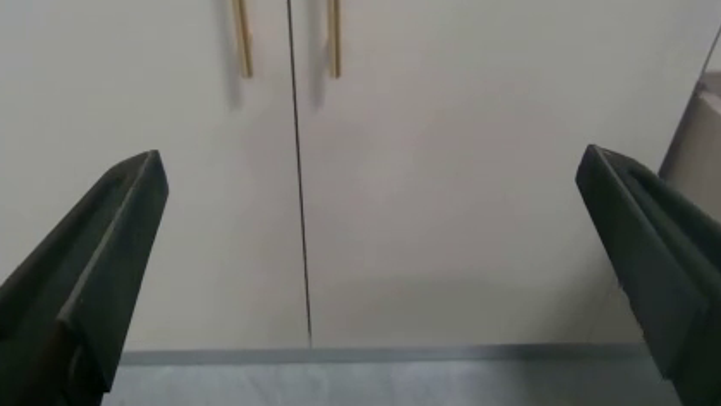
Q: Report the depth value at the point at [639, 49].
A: 0.55 m
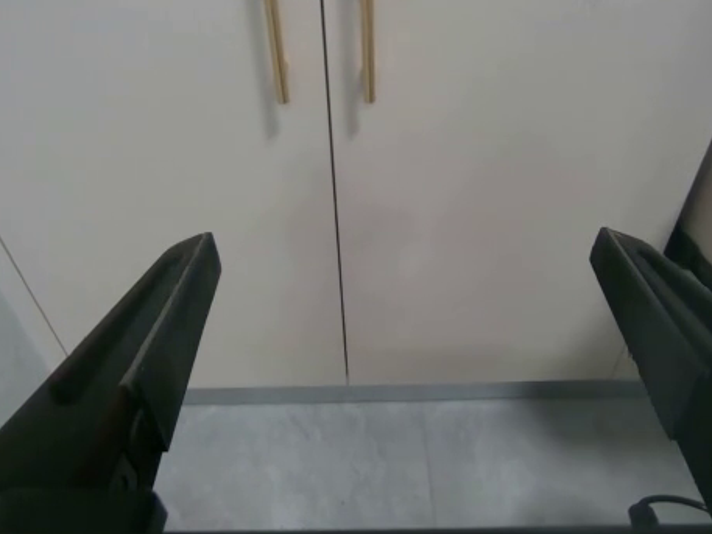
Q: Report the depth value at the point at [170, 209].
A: 0.58 m
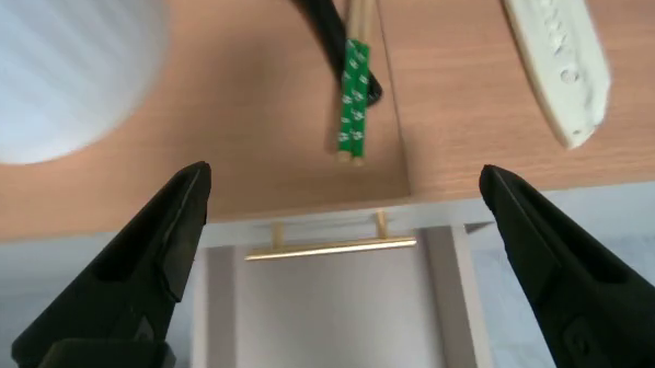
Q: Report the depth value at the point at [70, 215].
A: 0.20 m
